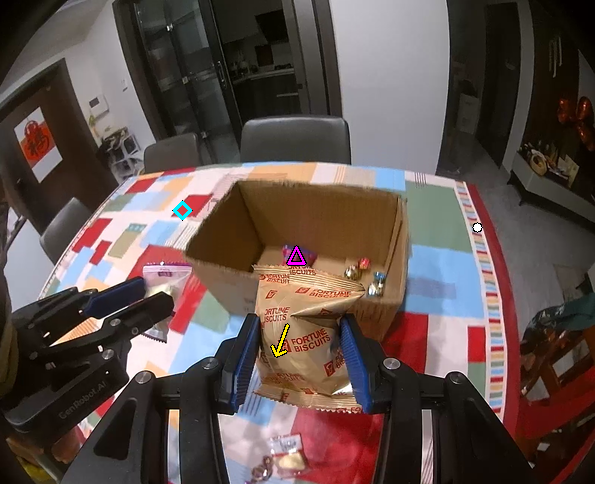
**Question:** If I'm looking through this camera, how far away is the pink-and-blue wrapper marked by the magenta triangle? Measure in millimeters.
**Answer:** 369 millimeters

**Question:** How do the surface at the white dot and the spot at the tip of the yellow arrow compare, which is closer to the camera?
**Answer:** The spot at the tip of the yellow arrow

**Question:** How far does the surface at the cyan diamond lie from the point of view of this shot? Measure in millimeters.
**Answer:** 582 millimeters

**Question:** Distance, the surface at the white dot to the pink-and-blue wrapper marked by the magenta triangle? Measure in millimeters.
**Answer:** 395 millimeters

